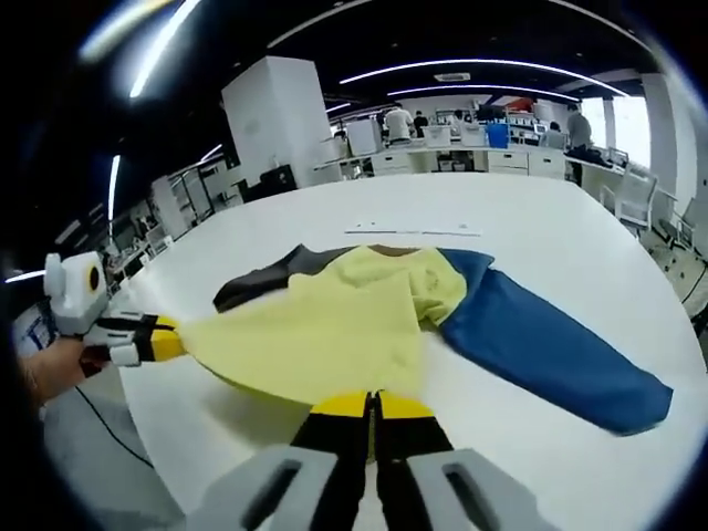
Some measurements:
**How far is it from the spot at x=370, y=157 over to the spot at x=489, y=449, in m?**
Around 2.48 metres.

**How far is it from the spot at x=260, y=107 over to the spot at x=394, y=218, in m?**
Around 2.93 metres.

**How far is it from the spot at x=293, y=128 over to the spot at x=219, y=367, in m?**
Around 2.99 metres.

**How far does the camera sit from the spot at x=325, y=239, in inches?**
Approximately 20 inches.

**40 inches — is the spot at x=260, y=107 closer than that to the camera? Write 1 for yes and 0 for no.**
0

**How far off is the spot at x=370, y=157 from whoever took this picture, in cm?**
It's roughly 216 centimetres from the lens.

